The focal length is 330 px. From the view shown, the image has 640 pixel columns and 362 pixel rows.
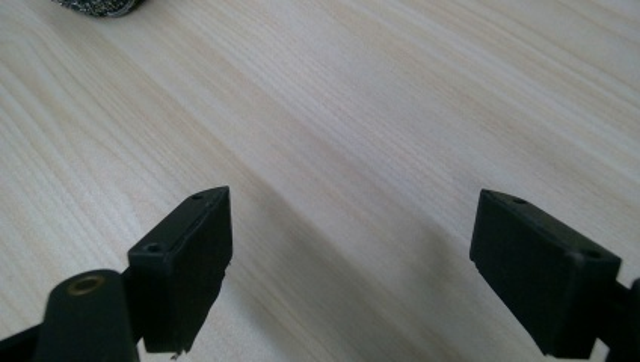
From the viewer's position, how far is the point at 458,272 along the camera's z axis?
11.6 cm

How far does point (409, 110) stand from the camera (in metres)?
0.132

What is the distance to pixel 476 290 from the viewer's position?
114 mm

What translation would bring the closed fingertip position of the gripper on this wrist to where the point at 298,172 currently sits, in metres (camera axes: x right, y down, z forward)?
(-0.017, -0.010, 0.016)

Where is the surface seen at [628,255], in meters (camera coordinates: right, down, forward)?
(0.109, 0.026, 0.115)

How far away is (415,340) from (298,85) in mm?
107

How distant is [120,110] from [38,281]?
2.87 inches

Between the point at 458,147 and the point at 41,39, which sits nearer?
the point at 458,147

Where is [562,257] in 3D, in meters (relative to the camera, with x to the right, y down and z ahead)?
(0.047, 0.015, 0.063)

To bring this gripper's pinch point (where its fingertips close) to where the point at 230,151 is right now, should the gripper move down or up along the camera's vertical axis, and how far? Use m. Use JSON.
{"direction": "up", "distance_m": 0.018}

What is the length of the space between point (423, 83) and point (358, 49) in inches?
1.24

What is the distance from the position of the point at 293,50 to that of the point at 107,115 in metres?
0.084

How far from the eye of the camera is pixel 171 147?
5.27 inches

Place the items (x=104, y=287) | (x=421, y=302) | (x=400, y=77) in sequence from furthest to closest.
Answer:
(x=400, y=77) → (x=421, y=302) → (x=104, y=287)

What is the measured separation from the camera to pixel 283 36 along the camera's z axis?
0.474 feet

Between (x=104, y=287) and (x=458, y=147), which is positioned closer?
(x=104, y=287)

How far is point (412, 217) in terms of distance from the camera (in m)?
0.122

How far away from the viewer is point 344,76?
0.453 feet

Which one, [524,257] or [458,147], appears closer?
[524,257]

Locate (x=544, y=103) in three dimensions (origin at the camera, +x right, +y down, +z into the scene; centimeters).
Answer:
(9.0, -3.1, 13.0)

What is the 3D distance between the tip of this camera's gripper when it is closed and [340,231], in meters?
0.015

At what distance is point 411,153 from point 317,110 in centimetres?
4.1

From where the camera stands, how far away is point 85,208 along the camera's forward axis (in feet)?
0.423

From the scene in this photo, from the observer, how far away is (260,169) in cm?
12.9

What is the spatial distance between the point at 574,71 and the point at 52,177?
0.218 metres

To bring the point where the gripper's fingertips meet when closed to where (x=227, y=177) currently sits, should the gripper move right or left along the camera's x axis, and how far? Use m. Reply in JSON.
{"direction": "left", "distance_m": 0.045}

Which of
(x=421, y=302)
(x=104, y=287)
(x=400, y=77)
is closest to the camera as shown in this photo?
(x=104, y=287)
